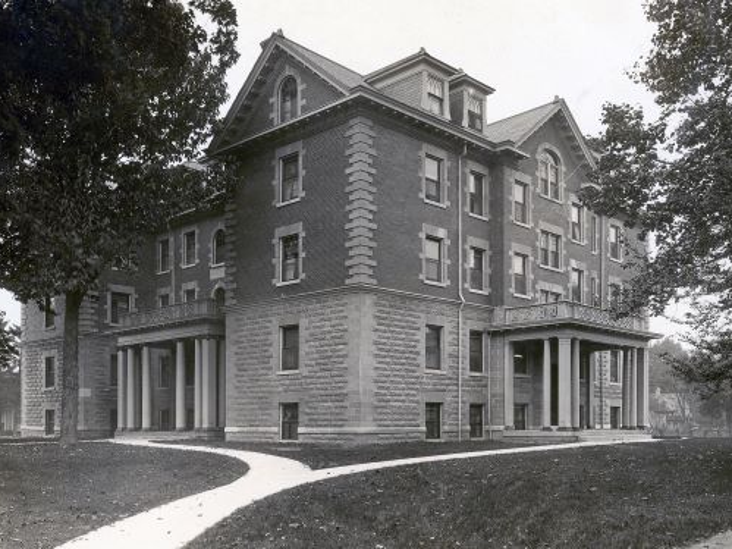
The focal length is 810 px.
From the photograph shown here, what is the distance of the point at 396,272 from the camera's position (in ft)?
99.0

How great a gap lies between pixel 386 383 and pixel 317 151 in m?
9.29

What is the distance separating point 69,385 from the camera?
29377mm

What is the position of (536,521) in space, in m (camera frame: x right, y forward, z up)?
(2.84, 13.34, -4.12)

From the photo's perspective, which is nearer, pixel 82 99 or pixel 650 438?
pixel 82 99

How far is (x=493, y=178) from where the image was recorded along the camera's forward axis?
115 feet

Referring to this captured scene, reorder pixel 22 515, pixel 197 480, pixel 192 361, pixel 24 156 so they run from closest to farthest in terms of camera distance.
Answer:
pixel 22 515
pixel 197 480
pixel 24 156
pixel 192 361

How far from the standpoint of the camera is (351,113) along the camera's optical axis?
2964 cm

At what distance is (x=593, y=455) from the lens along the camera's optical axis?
22065 millimetres

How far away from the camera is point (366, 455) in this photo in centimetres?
2245

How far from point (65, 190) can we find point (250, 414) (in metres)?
12.7

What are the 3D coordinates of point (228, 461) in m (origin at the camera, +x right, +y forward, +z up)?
(-3.67, 21.55, -4.98)

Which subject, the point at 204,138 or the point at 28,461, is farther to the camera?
the point at 204,138

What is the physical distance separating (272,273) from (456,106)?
10.8m

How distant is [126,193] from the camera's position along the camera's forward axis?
2866 centimetres

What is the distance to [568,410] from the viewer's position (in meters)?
32.1

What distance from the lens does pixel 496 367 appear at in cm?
3395

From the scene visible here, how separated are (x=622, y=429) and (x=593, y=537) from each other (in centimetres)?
2767

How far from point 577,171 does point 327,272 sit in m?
16.3

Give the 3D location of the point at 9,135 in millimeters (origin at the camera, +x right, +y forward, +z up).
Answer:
(-7937, 18170, 3089)

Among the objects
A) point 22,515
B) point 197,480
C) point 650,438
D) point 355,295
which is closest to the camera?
point 22,515

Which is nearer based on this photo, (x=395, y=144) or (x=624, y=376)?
(x=395, y=144)

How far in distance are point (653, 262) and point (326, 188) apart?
48.8 ft
